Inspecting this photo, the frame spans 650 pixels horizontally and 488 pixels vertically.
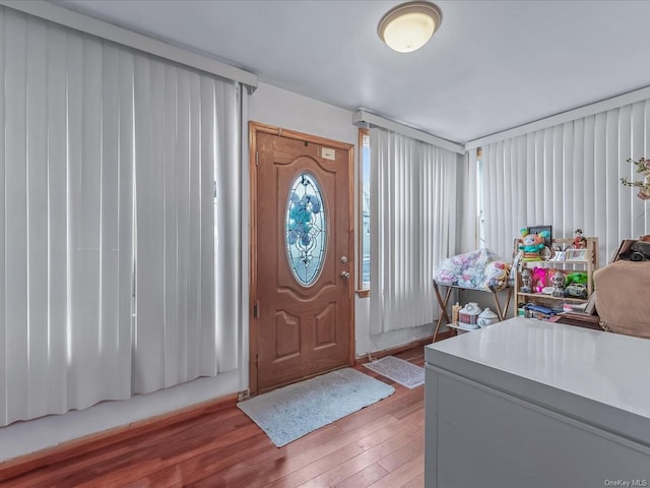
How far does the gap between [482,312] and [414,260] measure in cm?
86

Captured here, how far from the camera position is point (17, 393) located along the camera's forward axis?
5.28 feet

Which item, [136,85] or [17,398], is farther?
[136,85]

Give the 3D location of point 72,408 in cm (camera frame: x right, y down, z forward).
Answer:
(-138, 89, 175)

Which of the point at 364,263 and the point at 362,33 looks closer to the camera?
the point at 362,33

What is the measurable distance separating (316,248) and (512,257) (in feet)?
7.18

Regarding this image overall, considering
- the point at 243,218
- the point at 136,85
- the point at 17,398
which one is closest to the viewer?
the point at 17,398

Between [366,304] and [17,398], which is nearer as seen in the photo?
[17,398]

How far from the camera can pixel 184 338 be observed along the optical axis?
208 centimetres

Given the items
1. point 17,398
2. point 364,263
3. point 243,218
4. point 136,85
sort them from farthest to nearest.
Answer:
point 364,263 → point 243,218 → point 136,85 → point 17,398

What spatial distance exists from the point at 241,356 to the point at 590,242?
9.76 ft

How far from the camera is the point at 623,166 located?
2680mm

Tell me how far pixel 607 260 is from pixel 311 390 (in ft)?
8.88

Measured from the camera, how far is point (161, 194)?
200 cm

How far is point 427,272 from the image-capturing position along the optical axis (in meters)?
3.56

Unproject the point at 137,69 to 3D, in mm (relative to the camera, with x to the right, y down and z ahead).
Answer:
(-1125, -1046, 1924)

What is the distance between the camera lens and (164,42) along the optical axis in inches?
77.2

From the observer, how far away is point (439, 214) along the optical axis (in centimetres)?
365

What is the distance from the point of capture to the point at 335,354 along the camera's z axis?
9.49ft

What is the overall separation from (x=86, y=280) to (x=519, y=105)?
3.52m

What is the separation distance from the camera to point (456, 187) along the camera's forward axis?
3.88 m

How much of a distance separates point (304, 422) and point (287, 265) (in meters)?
1.13

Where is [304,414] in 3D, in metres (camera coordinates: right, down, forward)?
(-0.14, 1.15, 2.17)
